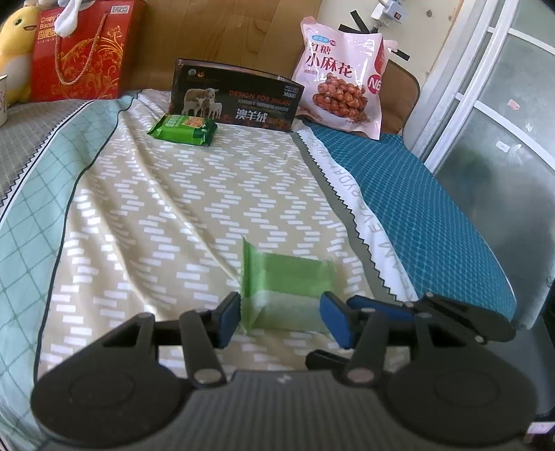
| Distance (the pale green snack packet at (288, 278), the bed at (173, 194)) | 12.6 cm |
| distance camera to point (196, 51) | 41.3 cm |
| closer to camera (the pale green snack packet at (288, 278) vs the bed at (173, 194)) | the pale green snack packet |
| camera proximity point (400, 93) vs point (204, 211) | point (204, 211) |
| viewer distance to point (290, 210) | 24.6 cm |
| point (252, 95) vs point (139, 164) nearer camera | point (139, 164) |
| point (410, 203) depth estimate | 35.5 cm |
